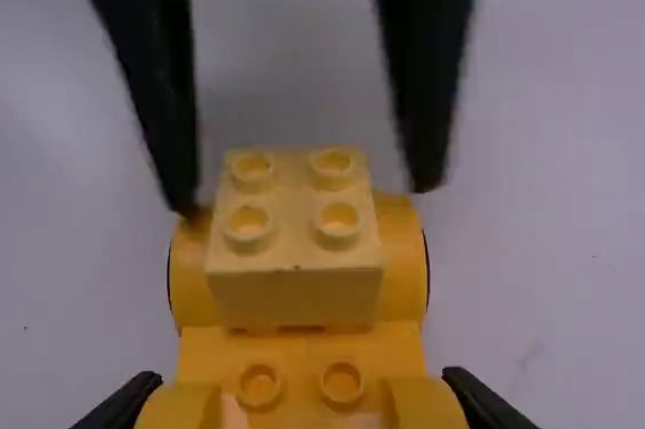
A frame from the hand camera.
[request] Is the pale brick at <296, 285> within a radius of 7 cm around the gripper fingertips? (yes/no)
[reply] yes
